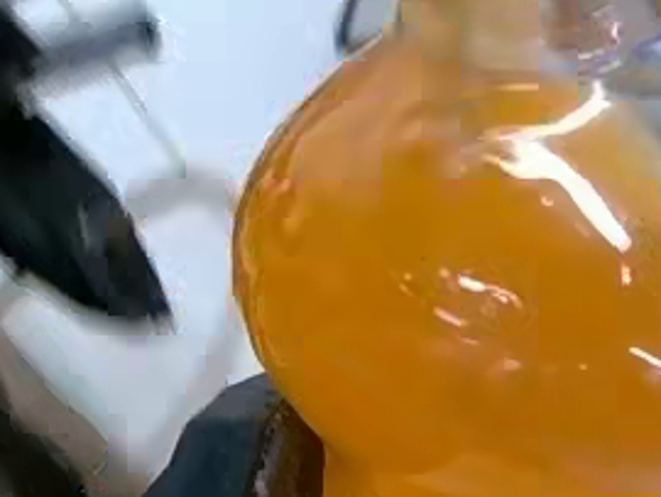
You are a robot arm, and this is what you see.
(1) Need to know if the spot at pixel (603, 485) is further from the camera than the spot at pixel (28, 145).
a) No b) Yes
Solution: a)
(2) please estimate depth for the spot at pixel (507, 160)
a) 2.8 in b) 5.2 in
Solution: a)
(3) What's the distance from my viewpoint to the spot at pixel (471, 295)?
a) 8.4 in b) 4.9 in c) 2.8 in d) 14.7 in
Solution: c)
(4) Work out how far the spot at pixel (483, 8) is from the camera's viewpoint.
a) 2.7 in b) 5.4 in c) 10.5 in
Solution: a)
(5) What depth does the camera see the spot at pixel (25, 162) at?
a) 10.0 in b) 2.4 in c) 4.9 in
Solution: a)
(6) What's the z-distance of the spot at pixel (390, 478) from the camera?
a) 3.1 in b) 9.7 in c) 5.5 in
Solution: a)
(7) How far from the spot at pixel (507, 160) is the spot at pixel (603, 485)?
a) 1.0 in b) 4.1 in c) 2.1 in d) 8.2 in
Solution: a)
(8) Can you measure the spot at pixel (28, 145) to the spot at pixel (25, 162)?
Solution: 0.2 in
